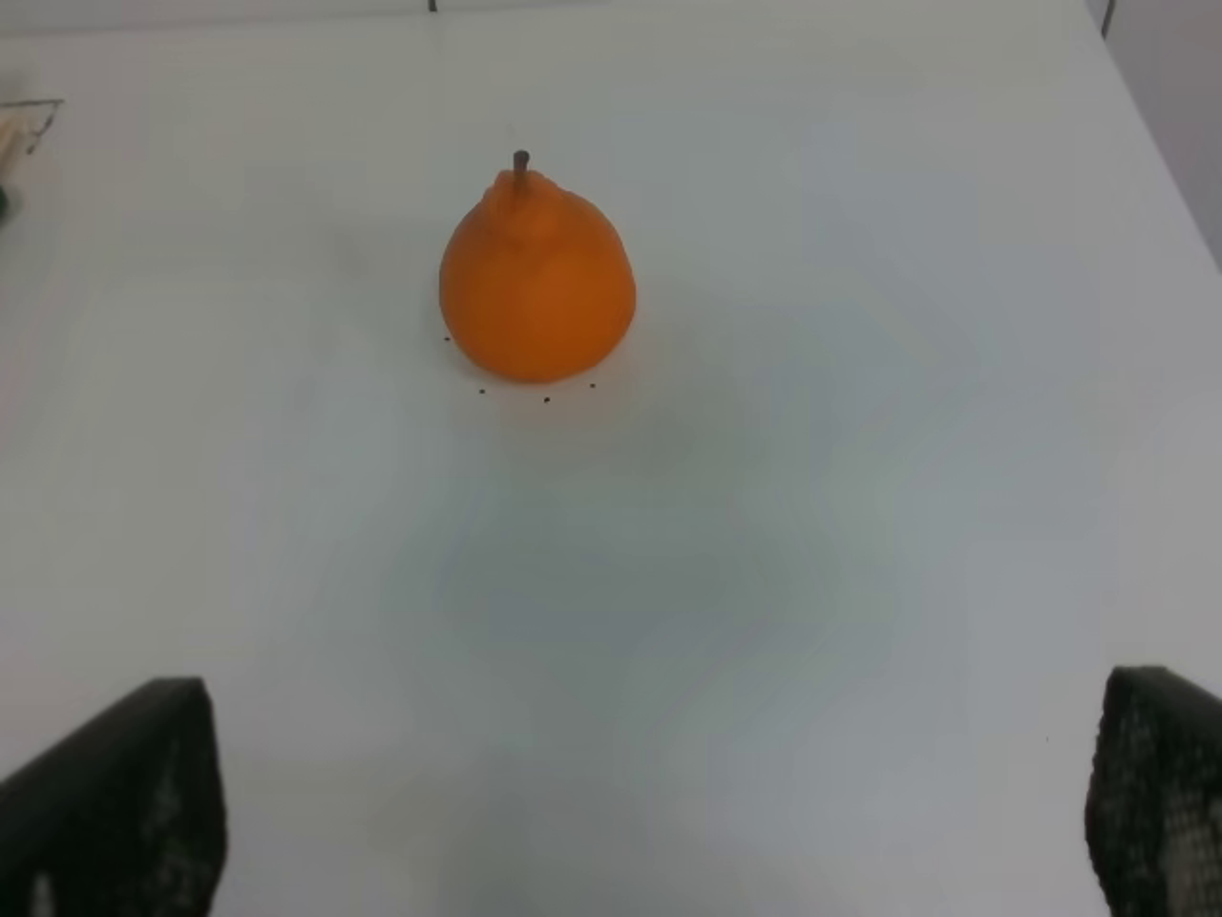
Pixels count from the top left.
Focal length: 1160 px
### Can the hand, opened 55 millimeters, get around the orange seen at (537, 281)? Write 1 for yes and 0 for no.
0

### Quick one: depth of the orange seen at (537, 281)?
That's 461 millimeters.

